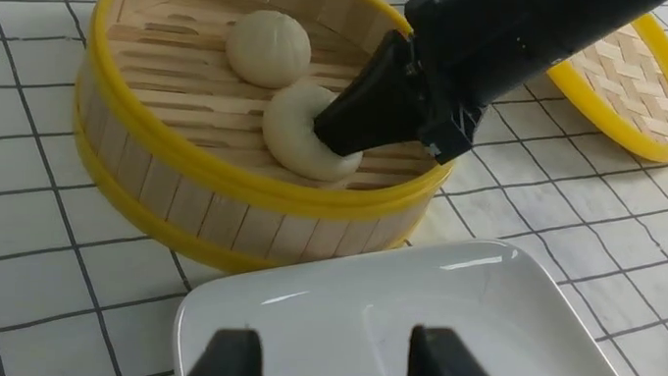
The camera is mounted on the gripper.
The depth of pixel x=585, y=92 minus the depth of pixel x=521, y=28 comes out to 21.5cm.
Checking pixel x=433, y=128 against pixel x=622, y=368, the one with less depth is pixel x=433, y=128.
Pixel x=439, y=223 and pixel x=433, y=128 sit about 11.7cm from each other.
Comparing pixel x=317, y=206 with pixel x=439, y=223, the object at greater depth is pixel x=439, y=223.
From where the picture was taken, pixel x=511, y=160 is about 61.1cm away.
